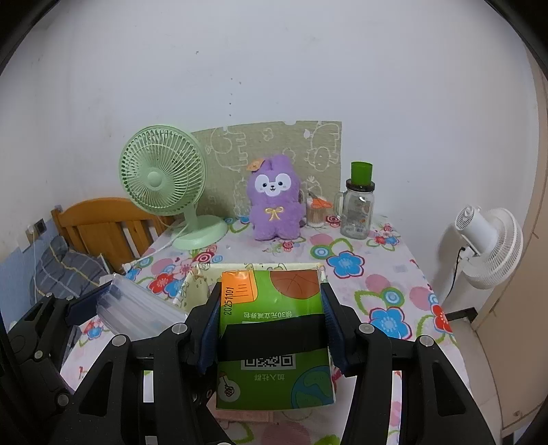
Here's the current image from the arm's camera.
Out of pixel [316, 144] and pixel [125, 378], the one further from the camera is pixel [316, 144].
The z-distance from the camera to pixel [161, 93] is 0.471 metres.
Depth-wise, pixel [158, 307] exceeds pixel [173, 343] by 0.052 metres.
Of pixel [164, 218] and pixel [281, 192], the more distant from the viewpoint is pixel [164, 218].
